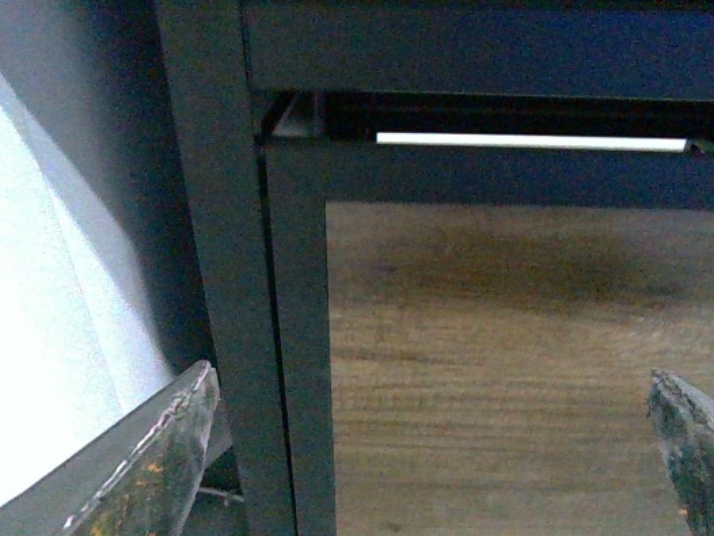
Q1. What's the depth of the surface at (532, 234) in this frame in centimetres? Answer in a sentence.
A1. It's about 26.2 cm away.

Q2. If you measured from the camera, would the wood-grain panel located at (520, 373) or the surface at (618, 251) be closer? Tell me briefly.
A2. Closer: the surface at (618, 251)

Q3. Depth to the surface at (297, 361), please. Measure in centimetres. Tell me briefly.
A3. Roughly 30.8 cm.

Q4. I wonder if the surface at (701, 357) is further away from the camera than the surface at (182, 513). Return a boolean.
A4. True

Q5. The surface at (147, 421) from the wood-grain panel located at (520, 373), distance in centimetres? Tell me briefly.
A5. 26.6 cm

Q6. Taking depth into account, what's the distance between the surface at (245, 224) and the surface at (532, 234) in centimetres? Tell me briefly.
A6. approx 13.9 cm

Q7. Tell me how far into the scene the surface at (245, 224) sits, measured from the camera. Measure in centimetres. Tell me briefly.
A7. About 26.0 cm.

